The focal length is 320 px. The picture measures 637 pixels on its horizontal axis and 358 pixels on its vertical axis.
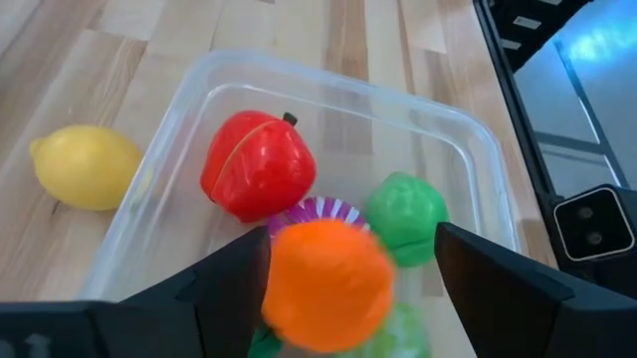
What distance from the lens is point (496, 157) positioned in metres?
0.269

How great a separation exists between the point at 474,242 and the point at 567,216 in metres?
0.198

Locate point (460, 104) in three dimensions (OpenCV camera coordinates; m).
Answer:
(0.126, -0.071, 0.293)

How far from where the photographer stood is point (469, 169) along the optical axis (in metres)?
0.258

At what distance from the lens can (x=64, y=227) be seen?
17.0cm

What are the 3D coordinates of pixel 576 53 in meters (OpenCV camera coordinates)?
(1.765, -0.896, 2.210)

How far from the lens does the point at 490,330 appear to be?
7.6 centimetres

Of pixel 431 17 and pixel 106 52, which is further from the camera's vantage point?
pixel 431 17

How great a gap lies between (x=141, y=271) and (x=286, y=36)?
8.58 inches

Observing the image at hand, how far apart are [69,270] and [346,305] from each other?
14.4cm

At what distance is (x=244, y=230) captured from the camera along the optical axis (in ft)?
0.632

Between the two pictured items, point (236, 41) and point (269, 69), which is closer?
point (269, 69)

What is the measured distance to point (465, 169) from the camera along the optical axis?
257 mm

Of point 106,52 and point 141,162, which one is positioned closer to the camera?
point 141,162

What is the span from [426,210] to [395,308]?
0.177 ft

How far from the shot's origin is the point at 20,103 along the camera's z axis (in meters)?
0.197

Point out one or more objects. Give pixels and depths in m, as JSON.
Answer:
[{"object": "orange fruit", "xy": [326, 284], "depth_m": 0.118}]

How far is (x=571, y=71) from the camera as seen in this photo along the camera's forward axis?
2.088 metres
